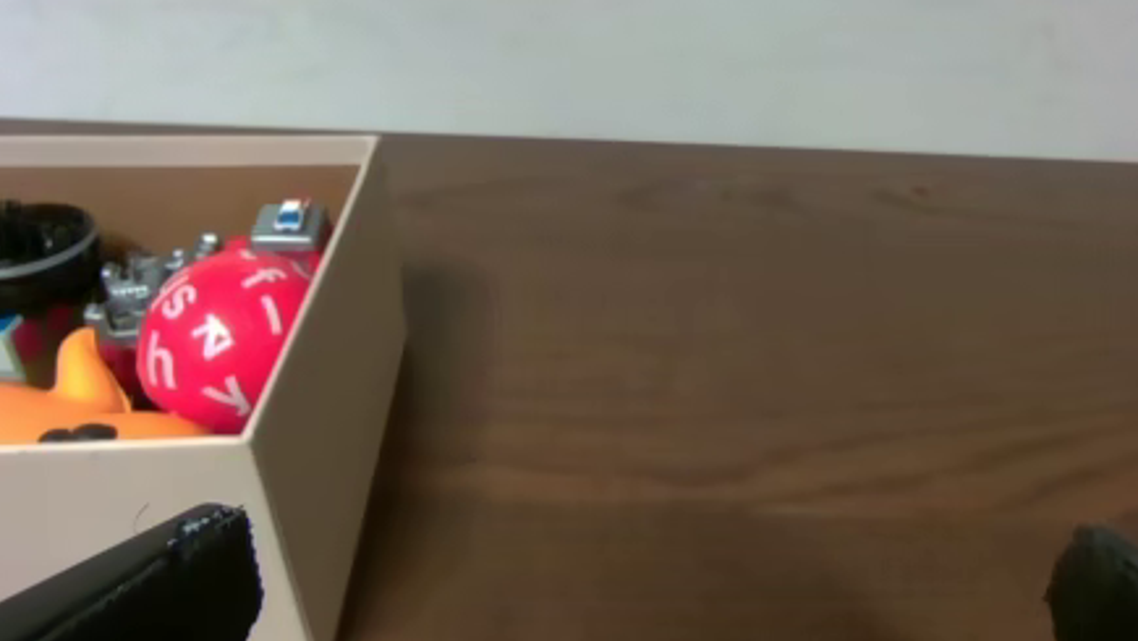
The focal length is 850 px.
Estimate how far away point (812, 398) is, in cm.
37.7
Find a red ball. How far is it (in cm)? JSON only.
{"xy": [221, 315], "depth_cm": 27.3}
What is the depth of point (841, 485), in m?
0.333
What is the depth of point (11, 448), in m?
0.187
